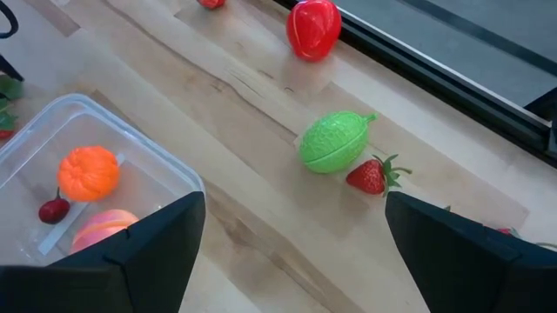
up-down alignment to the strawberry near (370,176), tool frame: 4.7 centimetres down
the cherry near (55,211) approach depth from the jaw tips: 13.1 centimetres
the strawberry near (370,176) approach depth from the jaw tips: 12.8 centimetres
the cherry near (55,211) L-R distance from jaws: 21.8 centimetres to the left
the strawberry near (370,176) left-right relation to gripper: right
